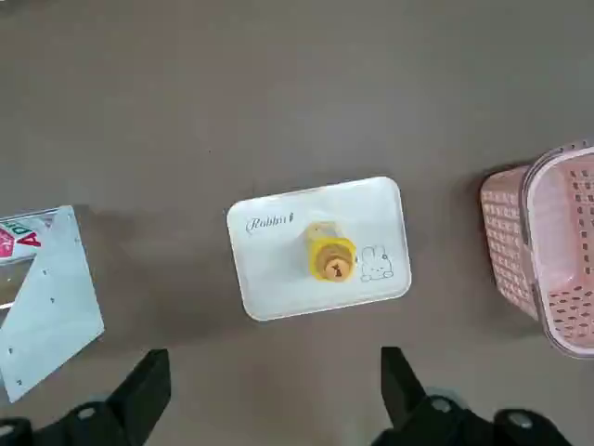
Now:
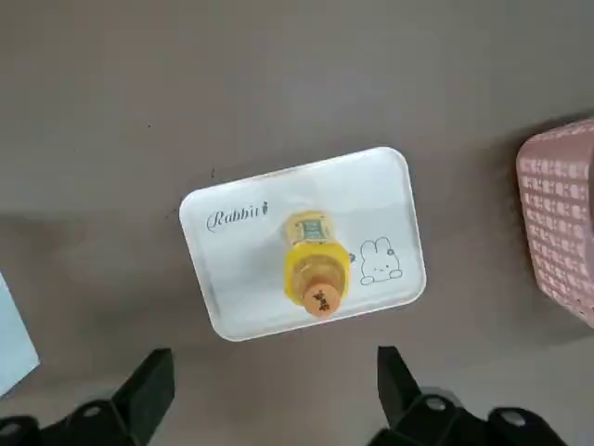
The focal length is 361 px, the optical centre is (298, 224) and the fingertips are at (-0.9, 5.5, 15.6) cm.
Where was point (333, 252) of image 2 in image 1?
[344, 243]
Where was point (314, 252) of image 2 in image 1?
[330, 243]
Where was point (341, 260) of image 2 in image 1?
[350, 249]
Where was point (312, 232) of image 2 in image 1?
[329, 233]
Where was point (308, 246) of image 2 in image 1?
[325, 239]
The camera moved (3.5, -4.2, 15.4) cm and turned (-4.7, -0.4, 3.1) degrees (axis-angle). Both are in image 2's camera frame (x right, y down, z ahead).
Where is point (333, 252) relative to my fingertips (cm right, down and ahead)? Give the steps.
Match in image 1: (344, 243)
Lens distortion: small
With the camera's turn undone = (344, 243) rotated by (4.7, 0.4, -3.1) degrees = (347, 211)
Parallax in y = 211 - 252 = -41 px
Pixels from centre = 211 - 224 = -13 px
Depth = (focal length * move down - pixels from centre * move ahead) / parallax = (361 * (-4.2) - (-13) * 15.4) / (-41) = (-1516.2 - (-200.2)) / (-41) = -1316 / (-41) = 32.1 cm
Right of the camera = (x - centre x) * depth / focal length = (333 - 298) * 32.1 / 361 = 3.1 cm
Down from the camera = (y - centre y) * depth / focal length = (252 - 224) * 32.1 / 361 = 2.5 cm
Offset = (right, down, depth) - fingertips = (3.1, 2.5, 32.1) - (-0.9, 5.5, 15.6) = (4.0, -3.0, 16.5) cm
Between the fingers? no
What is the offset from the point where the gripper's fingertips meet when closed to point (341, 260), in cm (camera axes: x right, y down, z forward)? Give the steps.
Match in image 1: (350, 249)
Lens distortion: small
With the camera's turn undone = (350, 249) rotated by (4.7, 0.4, -3.1) degrees = (353, 216)
Parallax in y = 216 - 260 = -44 px
Pixels from centre = 216 - 224 = -8 px
Depth = (focal length * move down - pixels from centre * move ahead) / parallax = (361 * (-4.2) - (-8) * 15.4) / (-44) = (-1516.2 - (-123.2)) / (-44) = -1393 / (-44) = 31.7 cm
Right of the camera = (x - centre x) * depth / focal length = (341 - 298) * 31.7 / 361 = 3.8 cm
Down from the camera = (y - centre y) * depth / focal length = (260 - 224) * 31.7 / 361 = 3.2 cm
Offset = (right, down, depth) - fingertips = (3.8, 3.2, 31.7) - (-0.9, 5.5, 15.6) = (4.7, -2.3, 16.1) cm
Between the fingers? no
